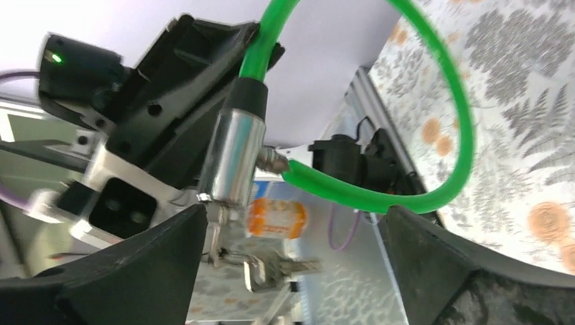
### Who is nearer to the camera, pixel (476, 262) or pixel (376, 41)?
[1] pixel (376, 41)
[2] pixel (476, 262)
[2] pixel (476, 262)

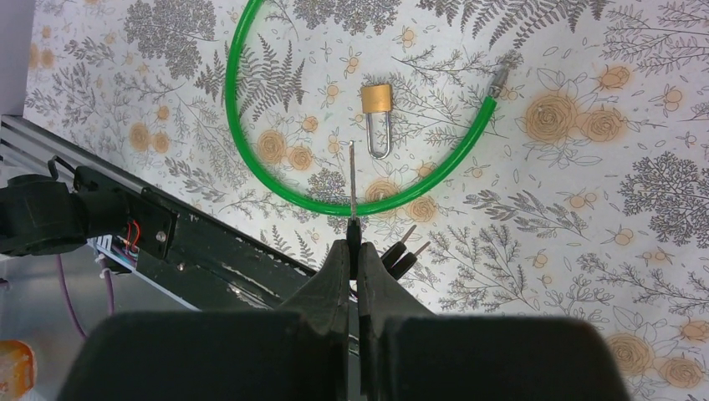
### Who is nearer to the camera, pixel (146, 223) or pixel (636, 368)?
[1] pixel (146, 223)
[2] pixel (636, 368)
[2] pixel (636, 368)

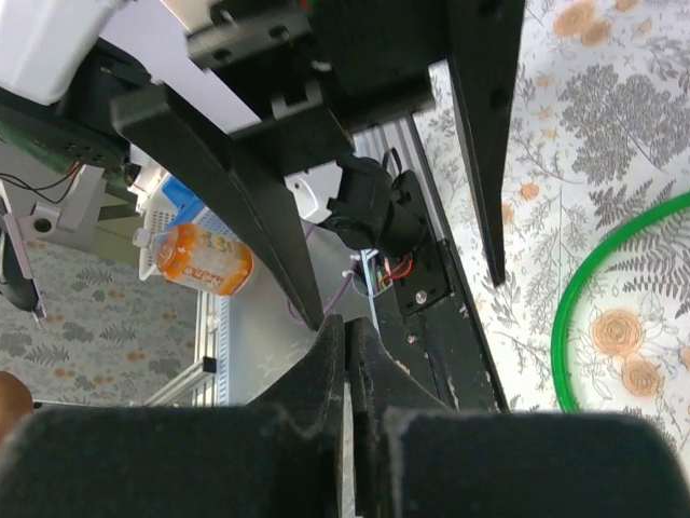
### Who is nearer to the camera, pixel (554, 44) or pixel (650, 358)?
[1] pixel (650, 358)
[2] pixel (554, 44)
[1] pixel (650, 358)

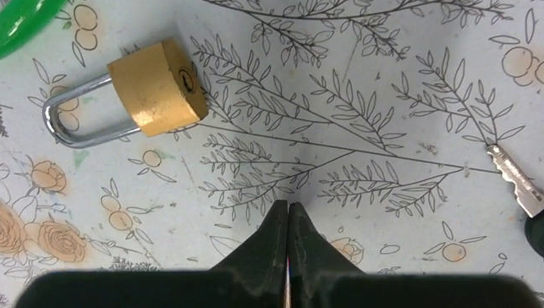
### Who is nearer to the camera, pixel (282, 175) or pixel (85, 187)?
[1] pixel (282, 175)
[2] pixel (85, 187)
[1] pixel (282, 175)

